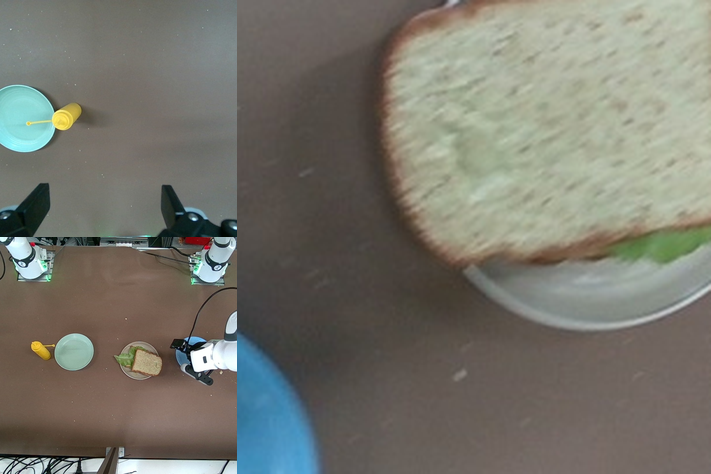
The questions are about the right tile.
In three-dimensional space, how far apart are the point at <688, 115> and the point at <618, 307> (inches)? The distance is about 4 in.
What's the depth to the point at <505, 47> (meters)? 0.35 m from the camera.
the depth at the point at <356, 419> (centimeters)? The point at <356, 419> sits about 42 cm away.
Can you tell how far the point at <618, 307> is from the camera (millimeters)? Its depth is about 434 mm.
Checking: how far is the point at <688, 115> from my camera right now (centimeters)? About 37 cm.
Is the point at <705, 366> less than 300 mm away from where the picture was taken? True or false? False.
